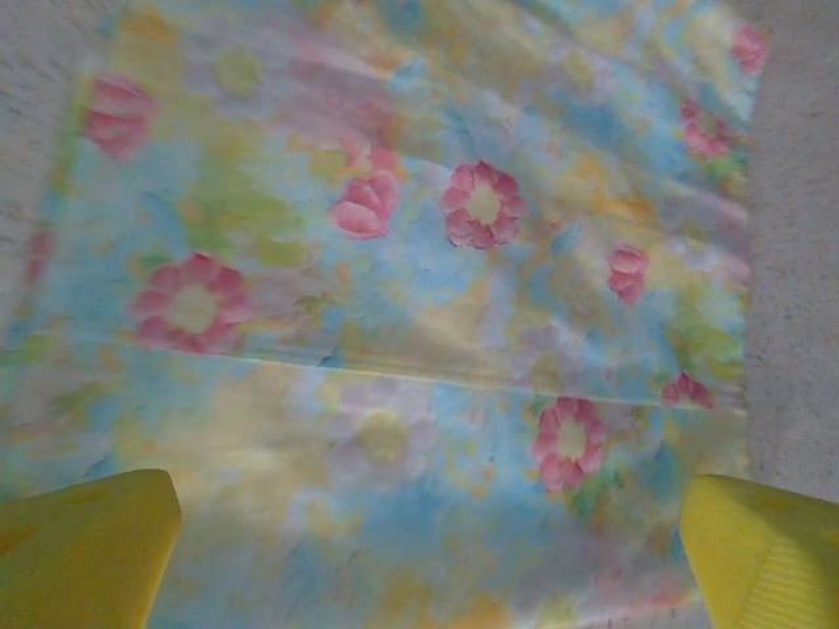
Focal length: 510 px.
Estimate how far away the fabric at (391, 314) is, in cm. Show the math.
Actual size ≈ 38.1 cm
Endpoints: (19, 314), (742, 314)
Size in the image = 742 - 19 = 723 px
Depth = focal length · actual size / size in the image = 510 · 38.1 / 723 = 26.9 cm
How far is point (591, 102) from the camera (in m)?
0.31
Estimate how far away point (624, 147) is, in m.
0.32
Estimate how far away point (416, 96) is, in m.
0.27
